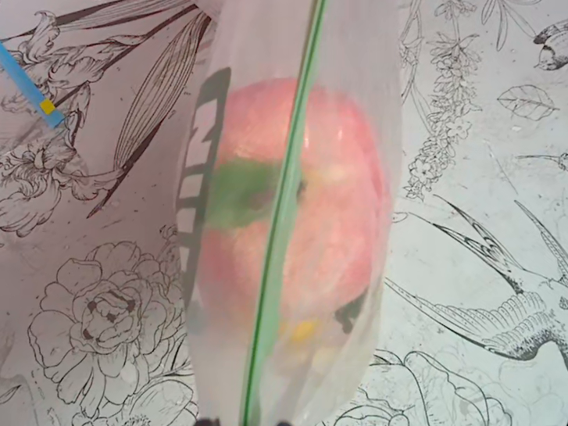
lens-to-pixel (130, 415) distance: 36.6 centimeters
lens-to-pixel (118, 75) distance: 45.5 centimeters
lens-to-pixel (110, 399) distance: 36.8 centimeters
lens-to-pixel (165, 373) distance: 37.6 centimeters
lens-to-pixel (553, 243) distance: 42.1 centimeters
